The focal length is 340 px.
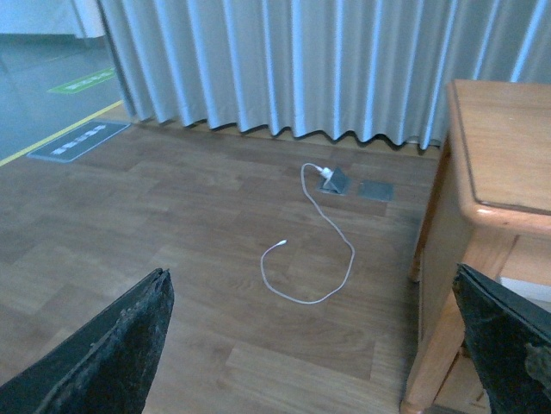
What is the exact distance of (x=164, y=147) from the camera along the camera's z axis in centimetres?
169.6

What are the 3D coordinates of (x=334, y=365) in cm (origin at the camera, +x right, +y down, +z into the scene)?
(12.8, 33.1, 73.9)

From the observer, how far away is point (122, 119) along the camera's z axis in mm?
2016

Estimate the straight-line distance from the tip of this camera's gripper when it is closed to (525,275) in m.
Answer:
0.362

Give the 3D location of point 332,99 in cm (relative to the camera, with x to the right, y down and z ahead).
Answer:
(24.8, -48.4, 148.1)

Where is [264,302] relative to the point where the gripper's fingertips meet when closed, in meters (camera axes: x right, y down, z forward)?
(-0.036, 0.213, 0.790)

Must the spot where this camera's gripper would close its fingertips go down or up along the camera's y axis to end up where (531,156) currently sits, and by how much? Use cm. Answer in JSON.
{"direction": "up", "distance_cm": 8.5}

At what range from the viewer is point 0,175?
5.064 feet

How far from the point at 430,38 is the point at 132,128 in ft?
5.058

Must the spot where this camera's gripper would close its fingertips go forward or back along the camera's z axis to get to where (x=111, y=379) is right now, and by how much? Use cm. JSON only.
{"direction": "back", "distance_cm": 3.0}

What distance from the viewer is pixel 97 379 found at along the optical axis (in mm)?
67

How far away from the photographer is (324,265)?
98.7 centimetres

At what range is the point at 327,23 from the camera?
4.307 ft

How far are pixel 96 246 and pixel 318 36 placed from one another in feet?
3.694

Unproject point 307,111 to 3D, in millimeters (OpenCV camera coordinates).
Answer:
(149, -461, 1581)

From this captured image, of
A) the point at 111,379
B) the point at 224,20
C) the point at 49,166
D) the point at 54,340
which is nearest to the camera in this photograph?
the point at 111,379

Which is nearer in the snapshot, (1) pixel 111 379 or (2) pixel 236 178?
(1) pixel 111 379

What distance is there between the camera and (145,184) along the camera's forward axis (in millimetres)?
1408

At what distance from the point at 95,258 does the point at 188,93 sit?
97.6 centimetres

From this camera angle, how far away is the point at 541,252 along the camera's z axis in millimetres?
334

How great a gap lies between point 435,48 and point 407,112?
0.842 ft

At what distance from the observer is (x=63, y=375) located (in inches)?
2.39

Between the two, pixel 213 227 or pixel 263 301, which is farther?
pixel 213 227

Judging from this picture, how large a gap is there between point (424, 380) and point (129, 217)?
3.460ft

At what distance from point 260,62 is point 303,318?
3.667 ft

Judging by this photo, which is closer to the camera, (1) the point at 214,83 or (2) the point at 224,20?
(2) the point at 224,20

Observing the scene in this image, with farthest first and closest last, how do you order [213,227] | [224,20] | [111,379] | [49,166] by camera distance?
[49,166] → [224,20] → [213,227] → [111,379]
